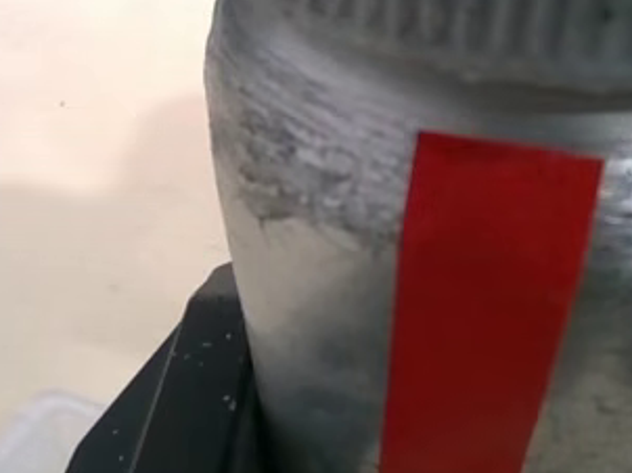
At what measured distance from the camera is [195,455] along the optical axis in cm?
6.5

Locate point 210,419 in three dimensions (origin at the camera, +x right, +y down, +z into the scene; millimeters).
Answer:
(-8, 14, 67)

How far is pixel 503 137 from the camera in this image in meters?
0.050

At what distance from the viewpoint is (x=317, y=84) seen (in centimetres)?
5.3

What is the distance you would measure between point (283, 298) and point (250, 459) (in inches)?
0.68

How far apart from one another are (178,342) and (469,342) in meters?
0.029

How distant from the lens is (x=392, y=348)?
0.056 meters

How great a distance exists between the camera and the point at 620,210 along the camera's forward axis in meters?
0.050

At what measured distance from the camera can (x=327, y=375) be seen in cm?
6.0

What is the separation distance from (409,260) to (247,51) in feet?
0.058

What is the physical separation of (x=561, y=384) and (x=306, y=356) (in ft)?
0.059

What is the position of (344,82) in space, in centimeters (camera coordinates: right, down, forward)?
(0.2, -1.0, 5.3)

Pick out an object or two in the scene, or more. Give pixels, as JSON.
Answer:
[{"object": "jar", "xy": [520, 344]}]

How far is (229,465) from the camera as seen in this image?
6.4cm

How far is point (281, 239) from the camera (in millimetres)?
58
